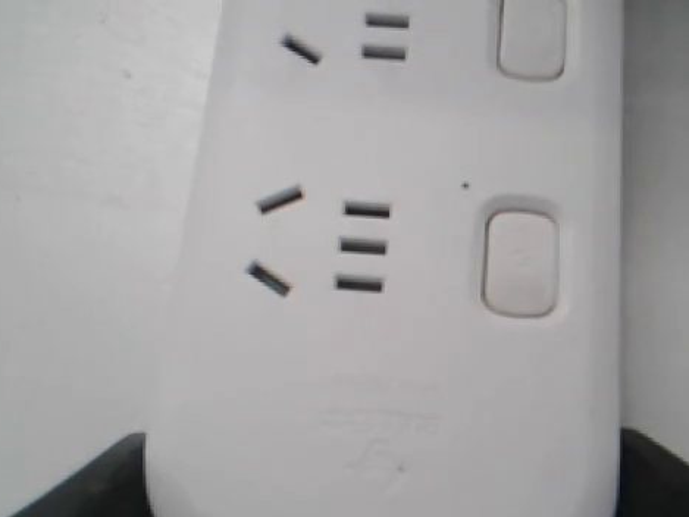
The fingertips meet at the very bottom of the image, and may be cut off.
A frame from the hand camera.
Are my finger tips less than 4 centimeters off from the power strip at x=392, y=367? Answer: yes
